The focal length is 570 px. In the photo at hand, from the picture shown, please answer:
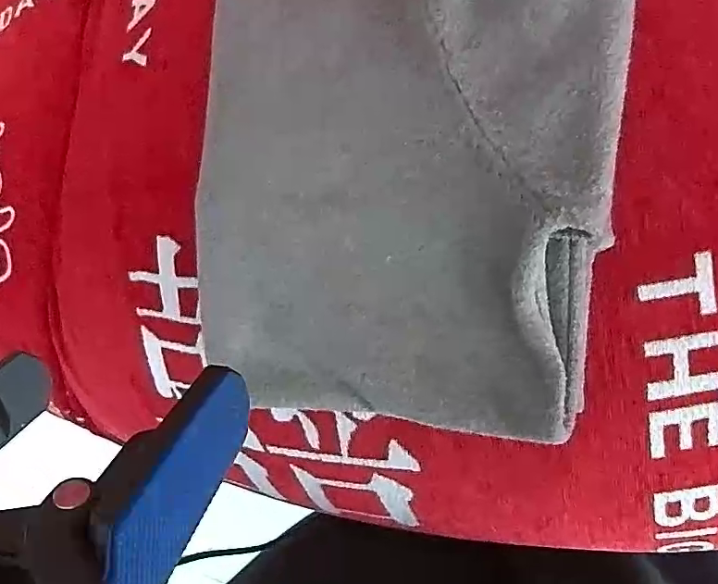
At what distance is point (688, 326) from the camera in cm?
24.6

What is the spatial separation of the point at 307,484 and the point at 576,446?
0.19 metres

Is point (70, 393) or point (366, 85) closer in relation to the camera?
point (366, 85)

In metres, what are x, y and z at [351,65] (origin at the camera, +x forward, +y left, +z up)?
(0.261, 0.007, 0.108)

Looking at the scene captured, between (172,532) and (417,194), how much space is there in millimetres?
191

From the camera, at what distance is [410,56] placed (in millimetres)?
247

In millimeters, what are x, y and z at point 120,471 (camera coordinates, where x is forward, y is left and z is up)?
(93, 44, -33)

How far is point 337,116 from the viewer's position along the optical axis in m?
0.26

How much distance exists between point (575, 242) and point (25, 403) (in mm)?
219

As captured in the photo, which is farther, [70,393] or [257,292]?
[70,393]

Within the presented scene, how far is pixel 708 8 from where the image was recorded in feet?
0.75

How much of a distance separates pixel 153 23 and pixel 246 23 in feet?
0.49

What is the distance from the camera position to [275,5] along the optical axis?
0.29 metres

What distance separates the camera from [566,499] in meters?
0.30

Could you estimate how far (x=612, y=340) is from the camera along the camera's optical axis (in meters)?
0.26

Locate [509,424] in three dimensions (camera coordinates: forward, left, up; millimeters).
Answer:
(264, -70, -65)

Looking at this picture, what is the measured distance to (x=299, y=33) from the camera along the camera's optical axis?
0.907 ft

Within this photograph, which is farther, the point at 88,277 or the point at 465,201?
the point at 88,277

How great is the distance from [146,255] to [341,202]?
19.2 cm

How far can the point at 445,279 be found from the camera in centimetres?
25.7

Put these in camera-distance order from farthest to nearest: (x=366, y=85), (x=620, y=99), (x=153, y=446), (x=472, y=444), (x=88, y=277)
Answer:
1. (x=88, y=277)
2. (x=472, y=444)
3. (x=366, y=85)
4. (x=620, y=99)
5. (x=153, y=446)

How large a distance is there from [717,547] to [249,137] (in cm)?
36.1

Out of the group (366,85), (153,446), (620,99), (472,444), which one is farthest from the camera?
(472,444)
